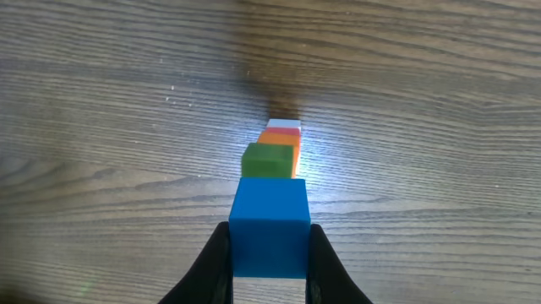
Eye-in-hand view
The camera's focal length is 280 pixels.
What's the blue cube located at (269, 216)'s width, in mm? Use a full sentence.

The real-world width of the blue cube located at (269, 216) is close to 24 millimeters.

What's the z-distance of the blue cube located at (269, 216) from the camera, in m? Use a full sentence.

The blue cube located at (269, 216) sits 0.085 meters from the camera.

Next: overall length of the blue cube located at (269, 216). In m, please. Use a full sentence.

At full length, the blue cube located at (269, 216) measures close to 0.034 meters.

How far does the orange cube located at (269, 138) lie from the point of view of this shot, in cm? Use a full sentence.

Looking through the camera, the orange cube located at (269, 138) is about 17.1 centimeters away.

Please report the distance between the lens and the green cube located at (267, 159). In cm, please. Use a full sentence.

Seen from the camera, the green cube located at (267, 159) lies at a depth of 14.0 centimeters.

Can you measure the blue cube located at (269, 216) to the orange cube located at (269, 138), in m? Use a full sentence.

A straight line from the blue cube located at (269, 216) to the orange cube located at (269, 138) would be 0.091 meters long.

